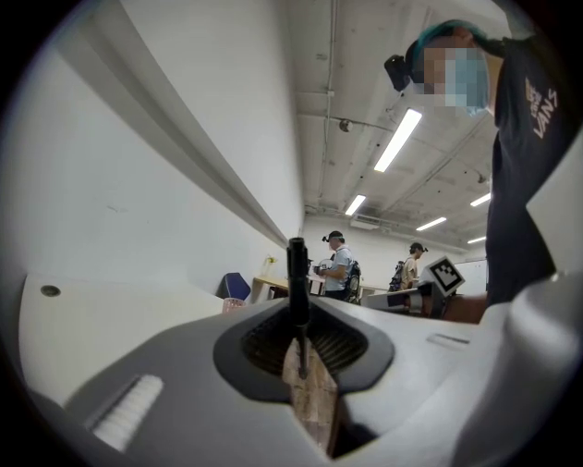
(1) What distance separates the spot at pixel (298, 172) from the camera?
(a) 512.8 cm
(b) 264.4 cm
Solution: b
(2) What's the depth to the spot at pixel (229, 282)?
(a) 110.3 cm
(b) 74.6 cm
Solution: a
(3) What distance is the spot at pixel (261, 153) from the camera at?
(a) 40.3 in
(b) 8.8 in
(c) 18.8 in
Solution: a
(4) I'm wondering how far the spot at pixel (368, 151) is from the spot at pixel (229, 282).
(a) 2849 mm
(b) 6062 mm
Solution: a
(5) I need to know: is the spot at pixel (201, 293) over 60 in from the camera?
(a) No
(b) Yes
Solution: a
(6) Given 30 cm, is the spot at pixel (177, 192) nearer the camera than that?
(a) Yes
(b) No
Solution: b
